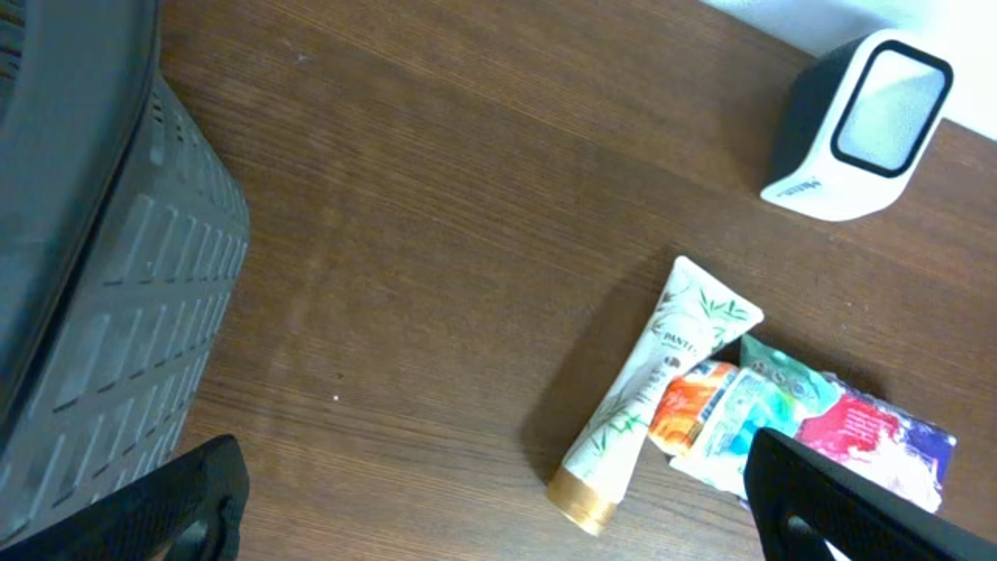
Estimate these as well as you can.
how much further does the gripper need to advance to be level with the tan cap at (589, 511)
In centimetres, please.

Measured along the approach axis, the fingertips are short of the tan cap at (589, 511) by 17.8 centimetres.

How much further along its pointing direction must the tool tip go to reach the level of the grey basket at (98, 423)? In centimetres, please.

Depth-wise, along the approach, the grey basket at (98, 423) lies in front of the fingers by 5.7 centimetres.

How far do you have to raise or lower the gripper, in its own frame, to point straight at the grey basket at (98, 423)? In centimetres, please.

For the arm to point straight at the grey basket at (98, 423), its up/down shift in the gripper's own frame is 4.2 centimetres down.

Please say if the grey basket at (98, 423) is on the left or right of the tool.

From the hand's current position, the grey basket at (98, 423) is to the left.

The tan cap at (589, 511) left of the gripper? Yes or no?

No.

